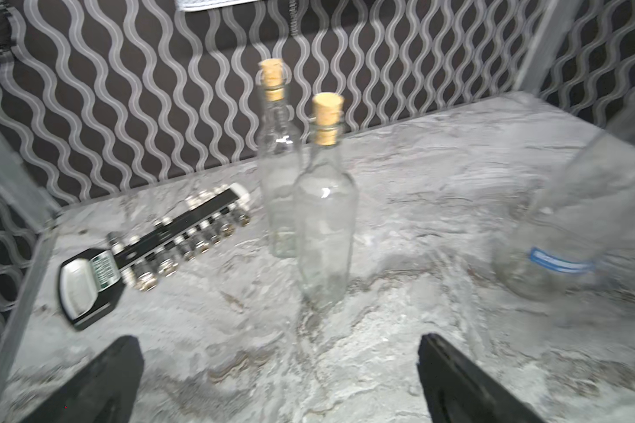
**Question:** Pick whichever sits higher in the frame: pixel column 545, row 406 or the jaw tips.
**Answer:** the jaw tips

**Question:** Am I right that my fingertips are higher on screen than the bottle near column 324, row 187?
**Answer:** no

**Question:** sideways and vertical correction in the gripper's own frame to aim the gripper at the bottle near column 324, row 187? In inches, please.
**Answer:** 1.6 in right and 1.3 in down

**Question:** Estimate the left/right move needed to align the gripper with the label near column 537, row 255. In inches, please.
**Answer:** 11.7 in right

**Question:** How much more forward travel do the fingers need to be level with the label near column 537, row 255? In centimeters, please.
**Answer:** 20.6 cm

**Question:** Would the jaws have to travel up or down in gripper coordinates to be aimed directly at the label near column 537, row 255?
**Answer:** down

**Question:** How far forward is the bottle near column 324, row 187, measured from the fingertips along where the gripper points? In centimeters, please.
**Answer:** 18.1 cm

